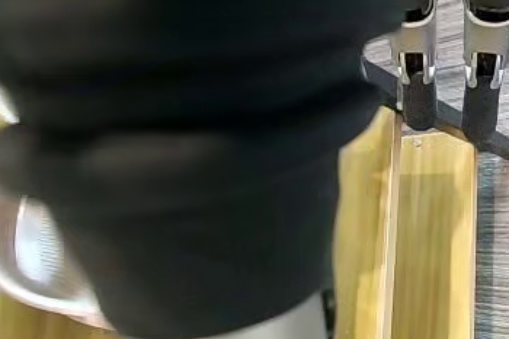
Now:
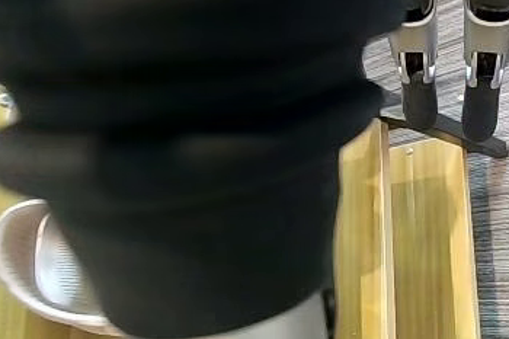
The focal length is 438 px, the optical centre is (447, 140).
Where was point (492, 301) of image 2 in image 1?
[488, 306]
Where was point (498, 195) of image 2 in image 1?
[504, 197]
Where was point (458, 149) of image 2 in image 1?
[469, 146]
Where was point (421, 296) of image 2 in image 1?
[416, 294]
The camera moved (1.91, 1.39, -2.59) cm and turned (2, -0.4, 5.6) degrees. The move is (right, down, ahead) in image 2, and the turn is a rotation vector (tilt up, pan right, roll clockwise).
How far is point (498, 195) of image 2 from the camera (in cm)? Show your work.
Match in image 1: (504, 197)
Lens distortion: small
With the camera's turn undone = (504, 197) rotated by (-2, 0.4, -5.6) degrees = (513, 207)
Disparity in x = 513 - 498 = 15 px
Pixels from centre = 513 - 447 = 66 px
Depth = (focal length * move right - pixels from centre * move ahead) / disparity = (438 * 1.91 - 66 * (-2.59)) / 15 = (836.58 - (-170.94)) / 15 = 1007.52 / 15 = 67.2 cm
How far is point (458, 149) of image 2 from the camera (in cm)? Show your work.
Match in image 1: (469, 146)
Lens distortion: small
With the camera's turn undone = (469, 146) rotated by (-2, 0.4, -5.6) degrees = (473, 159)
Disparity in x = 473 - 458 = 15 px
Pixels from centre = 473 - 447 = 26 px
Depth = (focal length * move right - pixels from centre * move ahead) / disparity = (438 * 1.91 - 26 * (-2.59)) / 15 = (836.58 - (-67.34)) / 15 = 903.92 / 15 = 60.3 cm
